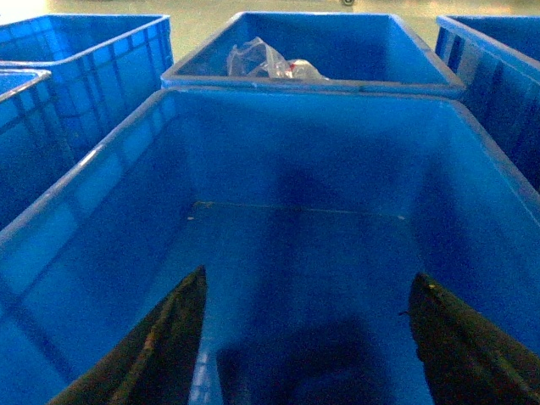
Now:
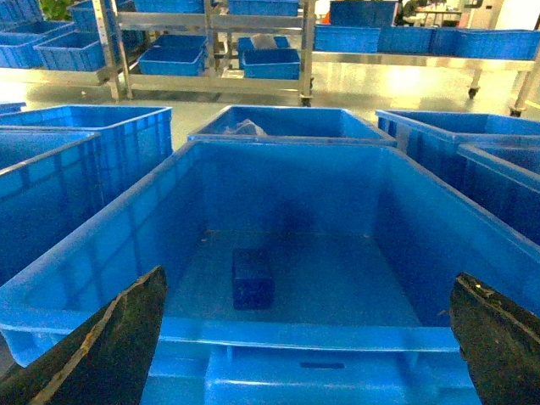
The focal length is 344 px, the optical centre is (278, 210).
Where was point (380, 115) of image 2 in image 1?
[442, 25]
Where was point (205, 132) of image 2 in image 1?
[191, 66]
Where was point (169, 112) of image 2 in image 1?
[166, 23]
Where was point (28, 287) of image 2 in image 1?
out of view
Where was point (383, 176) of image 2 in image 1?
[436, 145]
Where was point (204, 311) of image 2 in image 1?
hidden
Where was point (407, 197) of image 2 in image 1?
[470, 198]
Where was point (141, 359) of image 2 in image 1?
on the gripper
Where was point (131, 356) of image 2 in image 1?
on the gripper
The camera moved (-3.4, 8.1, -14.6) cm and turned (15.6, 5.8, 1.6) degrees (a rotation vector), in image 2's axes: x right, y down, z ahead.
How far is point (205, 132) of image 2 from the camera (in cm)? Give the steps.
In image 1: (191, 66)
Lens distortion: small
Without the rotation = (191, 66) rotated by (-15.6, -5.8, -1.6) degrees = (158, 167)
Parallax in x = 158 − 205 = -47 px
Pixels from centre = 158 − 278 = -120 px
Depth = (focal length × move right − pixels from centre × move ahead) / parallax = (344 × (-3.4) − (-120) × (-14.6)) / (-47) = (-1169.6 − 1752) / (-47) = -2921.6 / (-47) = 62.2 cm
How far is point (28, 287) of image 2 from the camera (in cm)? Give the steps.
In image 1: out of view, so can't triangulate
Depth ≈ 17.6 cm
